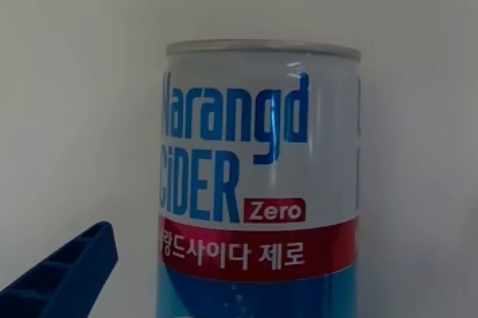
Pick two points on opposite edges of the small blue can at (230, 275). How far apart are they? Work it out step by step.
Actual span ~ 4.8 cm
Edges: (157, 274), (354, 279)
Span in the image = sqrt((354 - 157)**2 + (279 - 274)**2) = 197 px
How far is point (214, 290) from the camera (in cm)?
11.8
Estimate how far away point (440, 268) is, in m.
0.16
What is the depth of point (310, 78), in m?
0.12
